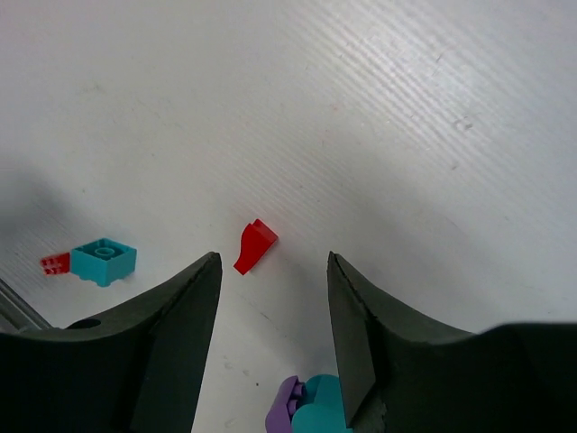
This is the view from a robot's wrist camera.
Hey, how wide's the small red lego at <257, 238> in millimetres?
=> ~18mm
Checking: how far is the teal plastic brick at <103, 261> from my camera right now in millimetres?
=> ~246mm
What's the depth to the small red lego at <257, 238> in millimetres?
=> ~229mm
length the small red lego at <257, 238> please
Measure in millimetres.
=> ~33mm
